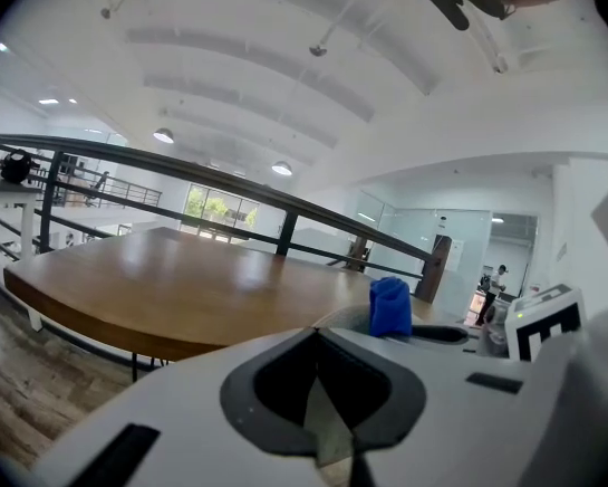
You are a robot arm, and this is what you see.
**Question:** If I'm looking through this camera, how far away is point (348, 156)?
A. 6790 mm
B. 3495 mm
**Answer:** B

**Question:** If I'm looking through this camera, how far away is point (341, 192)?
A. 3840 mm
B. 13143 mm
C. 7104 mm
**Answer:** A

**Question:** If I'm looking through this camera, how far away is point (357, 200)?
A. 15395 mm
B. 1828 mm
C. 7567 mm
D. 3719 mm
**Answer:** D

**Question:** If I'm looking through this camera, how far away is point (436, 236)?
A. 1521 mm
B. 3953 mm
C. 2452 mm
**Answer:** A

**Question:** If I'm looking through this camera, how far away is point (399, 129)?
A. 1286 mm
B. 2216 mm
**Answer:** B

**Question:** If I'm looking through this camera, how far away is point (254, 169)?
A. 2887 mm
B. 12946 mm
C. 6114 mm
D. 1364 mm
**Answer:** C

